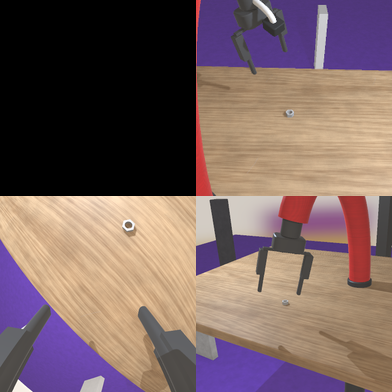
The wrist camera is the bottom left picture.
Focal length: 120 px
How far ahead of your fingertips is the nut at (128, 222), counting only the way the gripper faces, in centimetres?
About 8.6 centimetres
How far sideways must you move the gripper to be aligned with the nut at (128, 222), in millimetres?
Right by 56 millimetres
